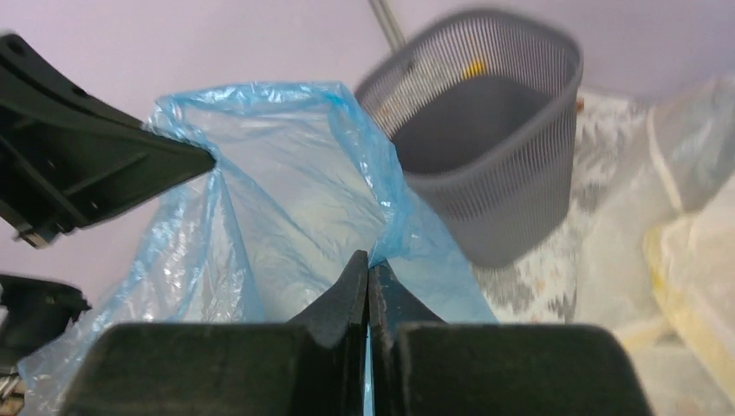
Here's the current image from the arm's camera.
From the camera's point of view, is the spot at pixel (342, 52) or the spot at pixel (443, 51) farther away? the spot at pixel (342, 52)
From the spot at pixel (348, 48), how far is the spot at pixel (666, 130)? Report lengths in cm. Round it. 67 centimeters
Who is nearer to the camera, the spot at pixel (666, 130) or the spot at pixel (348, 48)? the spot at pixel (666, 130)
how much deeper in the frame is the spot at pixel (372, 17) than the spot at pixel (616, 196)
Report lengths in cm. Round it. 41 centimeters
